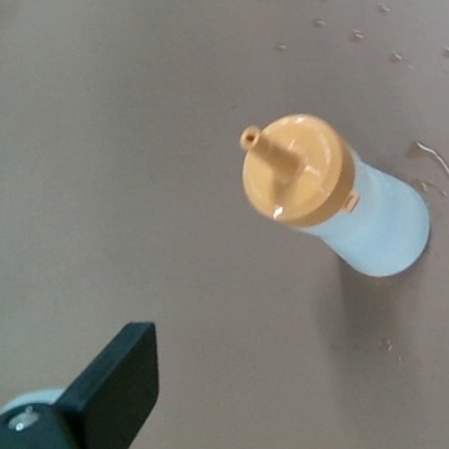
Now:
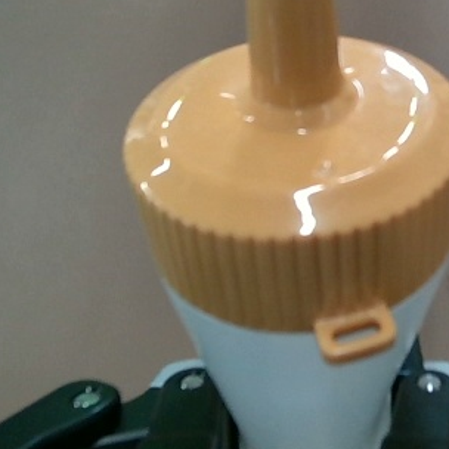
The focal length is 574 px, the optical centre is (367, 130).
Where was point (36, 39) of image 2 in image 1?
[37, 44]
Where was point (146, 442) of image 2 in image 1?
on the gripper
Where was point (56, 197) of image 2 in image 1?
[116, 134]
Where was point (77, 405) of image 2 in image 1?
on the gripper
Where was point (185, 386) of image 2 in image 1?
on the gripper
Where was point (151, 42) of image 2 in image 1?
[133, 8]
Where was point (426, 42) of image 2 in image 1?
out of view
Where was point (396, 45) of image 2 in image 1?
out of view
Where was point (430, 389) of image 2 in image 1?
on the gripper
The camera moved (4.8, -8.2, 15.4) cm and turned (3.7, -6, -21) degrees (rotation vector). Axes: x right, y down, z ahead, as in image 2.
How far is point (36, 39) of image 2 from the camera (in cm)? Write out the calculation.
Same point in image 1: (37, 44)
Lens distortion: small
Without the rotation = (37, 44) rotated by (-3.7, 6, 21) degrees = (157, -11)
Parallax in x = 157 - 36 = 121 px
Pixels from centre = 157 - 367 = -210 px
Depth = (focal length × move right - pixels from centre × move ahead) / parallax = (574 × 4.8 - (-210) × 15.4) / 121 = (2755.2 - (-3234)) / 121 = 5989.2 / 121 = 49.5 cm
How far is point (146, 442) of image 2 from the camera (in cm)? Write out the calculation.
Same point in image 1: it moves with the camera, so can't triangulate
Depth ≈ 9.2 cm
